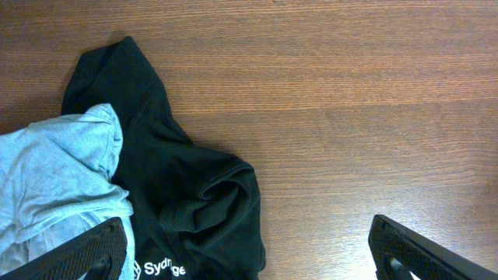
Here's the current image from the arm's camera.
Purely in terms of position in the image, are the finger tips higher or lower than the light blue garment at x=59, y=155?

lower

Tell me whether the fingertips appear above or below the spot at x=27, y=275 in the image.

above

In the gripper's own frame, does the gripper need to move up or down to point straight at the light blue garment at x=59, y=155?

down

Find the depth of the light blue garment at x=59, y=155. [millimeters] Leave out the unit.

235

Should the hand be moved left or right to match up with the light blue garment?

left

